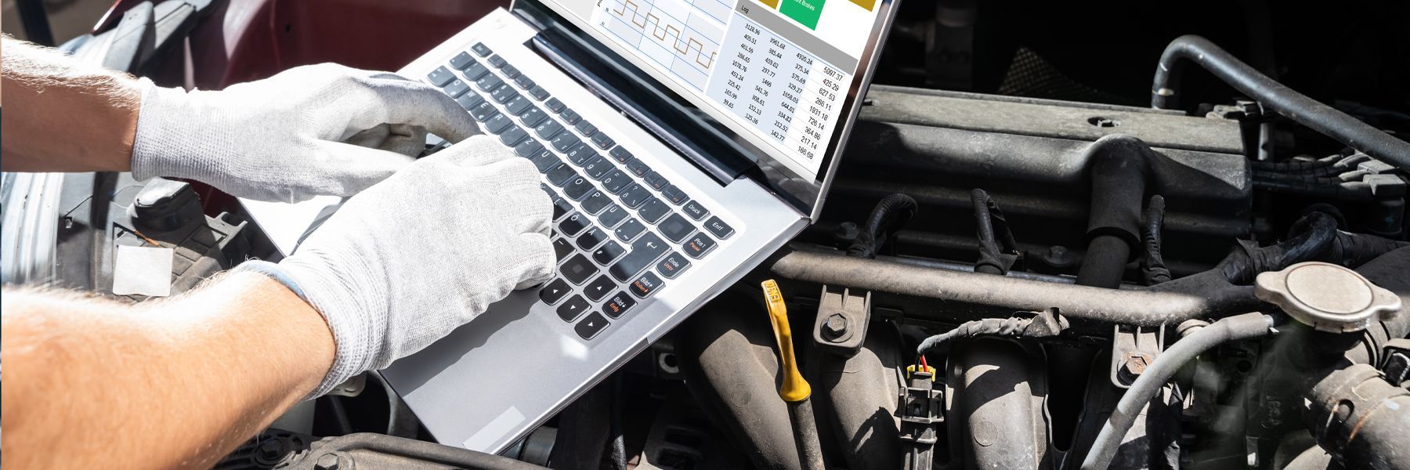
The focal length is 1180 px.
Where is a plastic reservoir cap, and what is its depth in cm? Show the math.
Location: (1327, 297)
Endpoints: (1254, 283), (1399, 309)
Span in the image = √((1399 − 1254)² + (309 − 283)²) = 147 px
Physical span ≈ 7.8 cm
Depth = focal length × physical span / span in the image = 1180 × 7.8 / 147 = 62.6 cm
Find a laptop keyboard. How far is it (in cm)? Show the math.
Location: (587, 195)
Endpoints: (465, 51), (663, 285)
Span in the image = √((663 − 465)² + (285 − 51)²) = 307 px
Physical span ≈ 21.2 cm
Depth = focal length × physical span / span in the image = 1180 × 21.2 / 307 = 81.5 cm
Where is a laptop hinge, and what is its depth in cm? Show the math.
Location: (645, 106)
Endpoints: (535, 35), (743, 174)
Span in the image = √((743 − 535)² + (174 − 35)²) = 250 px
Physical span ≈ 18.5 cm
Depth = focal length × physical span / span in the image = 1180 × 18.5 / 250 = 87.3 cm
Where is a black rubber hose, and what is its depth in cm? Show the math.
Location: (1114, 207)
Endpoints: (1101, 285), (1126, 135)
Span in the image = √((1126 − 1101)² + (285 − 135)²) = 152 px
Physical span ≈ 10.3 cm
Depth = focal length × physical span / span in the image = 1180 × 10.3 / 152 = 80.0 cm
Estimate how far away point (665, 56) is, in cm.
84.5
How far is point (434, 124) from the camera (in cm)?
82.2
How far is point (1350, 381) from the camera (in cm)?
62.3
